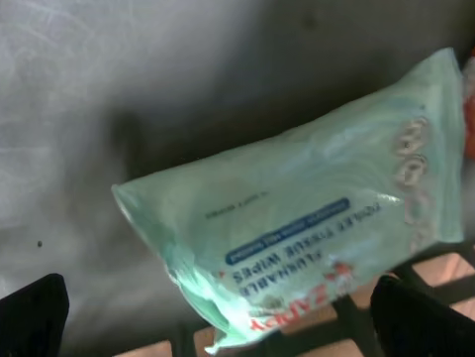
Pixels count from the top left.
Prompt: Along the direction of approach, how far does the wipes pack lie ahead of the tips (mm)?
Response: 22 mm.

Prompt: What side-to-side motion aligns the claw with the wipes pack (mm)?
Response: Right by 27 mm.

